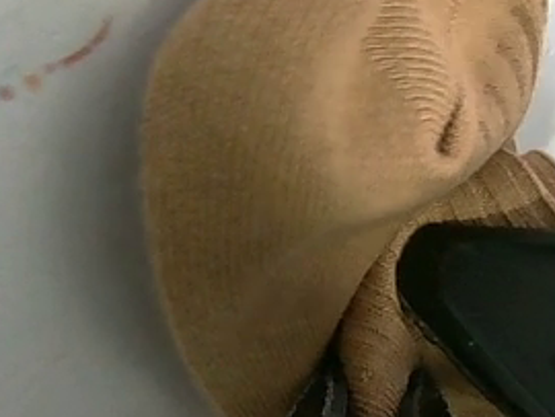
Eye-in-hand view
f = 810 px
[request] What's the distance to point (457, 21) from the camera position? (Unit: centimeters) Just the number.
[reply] 10.9
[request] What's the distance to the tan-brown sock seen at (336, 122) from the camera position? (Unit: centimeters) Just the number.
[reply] 9.9
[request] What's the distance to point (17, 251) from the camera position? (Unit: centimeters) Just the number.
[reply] 9.1
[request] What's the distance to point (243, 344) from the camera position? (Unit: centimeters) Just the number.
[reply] 11.8
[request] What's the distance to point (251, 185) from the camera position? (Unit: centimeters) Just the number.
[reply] 9.9
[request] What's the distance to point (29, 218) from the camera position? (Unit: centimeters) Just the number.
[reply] 9.0
